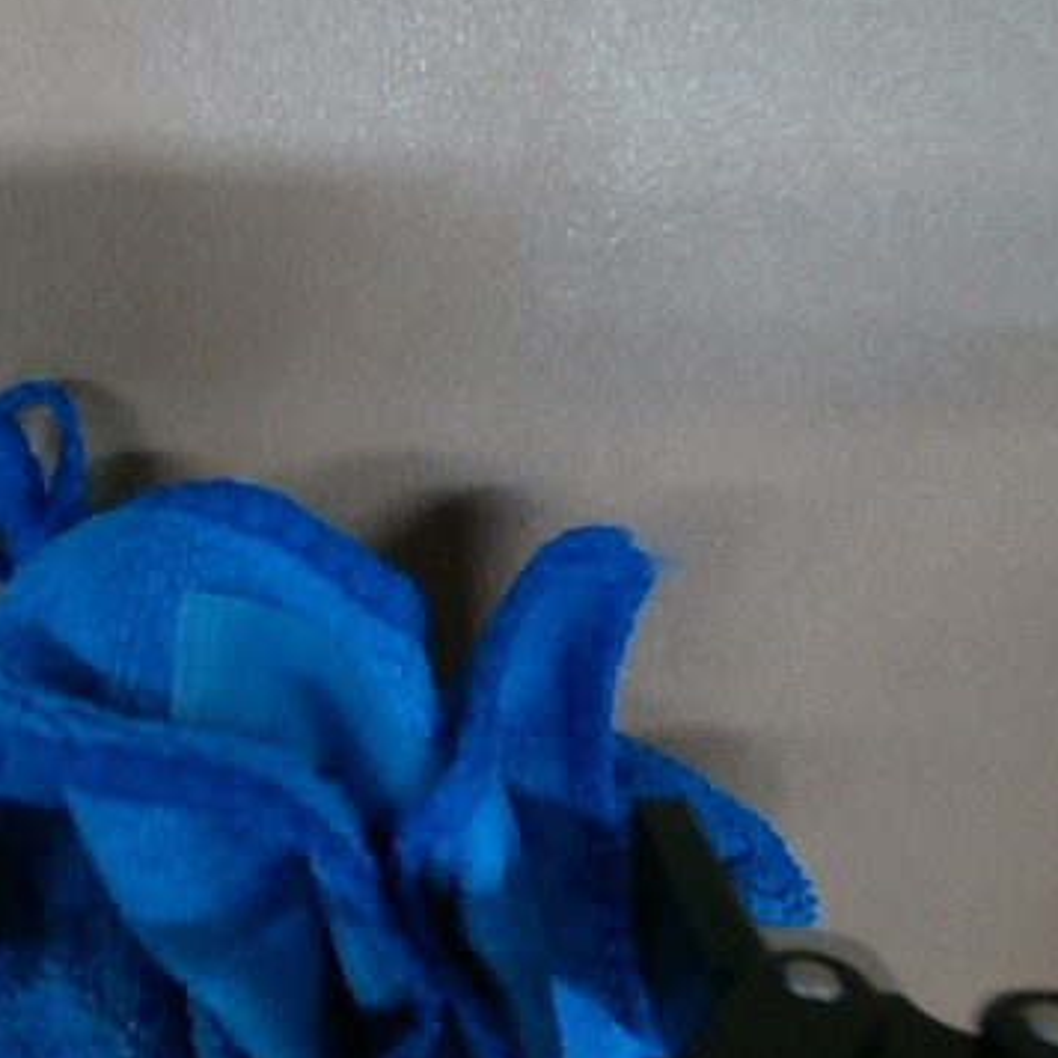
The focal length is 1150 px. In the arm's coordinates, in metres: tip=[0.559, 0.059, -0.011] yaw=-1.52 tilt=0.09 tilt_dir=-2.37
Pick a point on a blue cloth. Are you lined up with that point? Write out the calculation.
Blue cloth: at (307, 881)
Going straight down, the gripper lands at: (309, 827)
Gap right in the picture ~ 0.000 m
Gap up in the picture ~ 0.018 m (measured in the arm's xy plane; from this camera angle, the point appears below the landing spot)
Picture right, in the arm's axes = (cos(yaw), sin(yaw)) = (cos(-1.52), sin(-1.52)) = (0.051, -0.999)
Picture up, in the arm's axes = (-sin(yaw), cos(yaw)) = (0.999, 0.051)
Move = gap right * picture right + gap up * picture up = 0.000 * (0.051, -0.999) + 0.018 * (0.999, 0.051) = (0.018, 0.001) m
Target = tip + move = (0.559, 0.059) + (0.018, 0.001) = (0.577, 0.060) m
Length of the move = sqrt(0.018**2 + 0.001**2) = 0.018 m
Lined up (within 0.02 m)? 0.018 < 0.02, so yes
